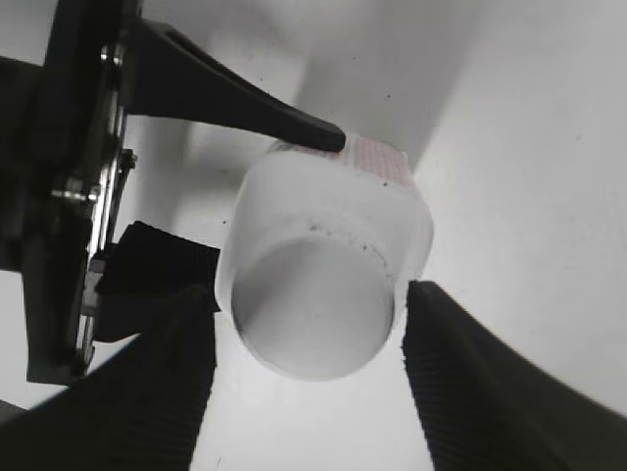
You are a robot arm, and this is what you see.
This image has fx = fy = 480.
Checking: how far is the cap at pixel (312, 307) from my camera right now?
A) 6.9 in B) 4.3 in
B
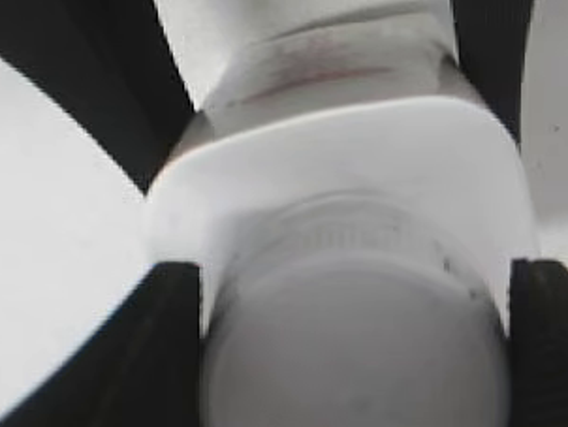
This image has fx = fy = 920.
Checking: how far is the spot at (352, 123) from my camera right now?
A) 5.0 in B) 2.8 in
A
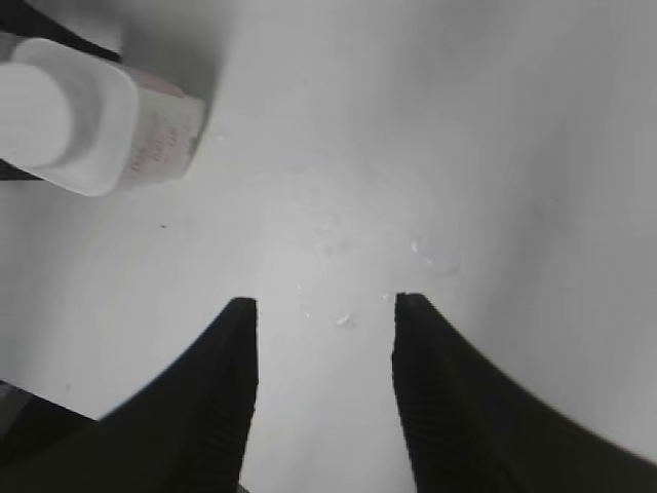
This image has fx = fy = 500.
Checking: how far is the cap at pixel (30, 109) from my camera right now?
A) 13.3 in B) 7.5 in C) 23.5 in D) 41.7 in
B
